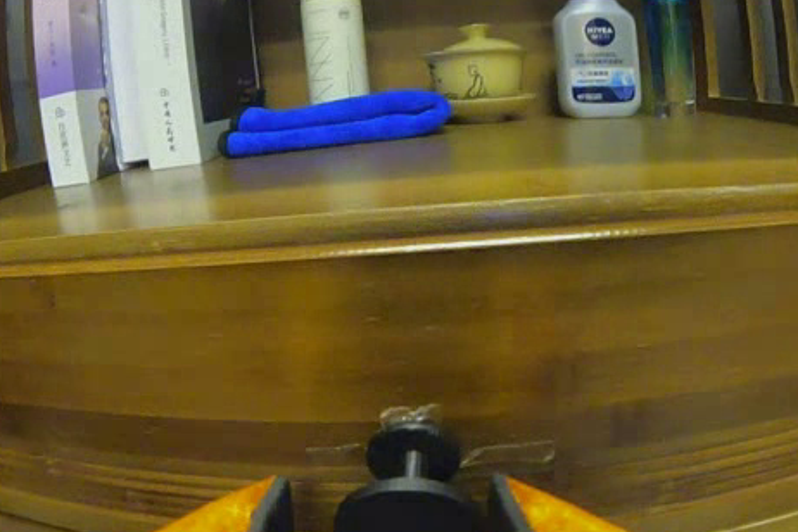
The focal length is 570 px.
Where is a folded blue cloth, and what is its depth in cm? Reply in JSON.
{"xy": [337, 121], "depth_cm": 31.8}
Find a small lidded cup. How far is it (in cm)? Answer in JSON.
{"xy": [475, 68], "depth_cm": 36.5}
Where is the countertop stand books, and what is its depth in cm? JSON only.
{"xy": [156, 16], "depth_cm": 28.2}
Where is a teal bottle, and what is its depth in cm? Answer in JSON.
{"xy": [665, 33], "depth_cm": 35.5}
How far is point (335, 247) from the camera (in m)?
0.139
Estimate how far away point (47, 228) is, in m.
0.165
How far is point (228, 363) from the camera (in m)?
0.147
